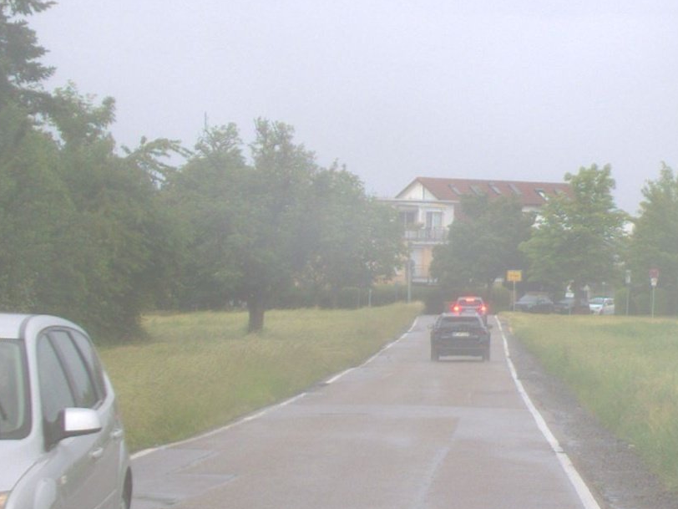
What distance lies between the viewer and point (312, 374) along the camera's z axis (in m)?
59.1

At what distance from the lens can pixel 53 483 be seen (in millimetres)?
12356

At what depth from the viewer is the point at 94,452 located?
13.2 m

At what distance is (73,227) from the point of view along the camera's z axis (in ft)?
244

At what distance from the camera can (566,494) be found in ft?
77.0

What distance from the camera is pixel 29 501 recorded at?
12211 millimetres

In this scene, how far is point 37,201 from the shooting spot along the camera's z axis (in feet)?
253

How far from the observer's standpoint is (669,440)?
30320 millimetres

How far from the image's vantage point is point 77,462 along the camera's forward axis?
500 inches
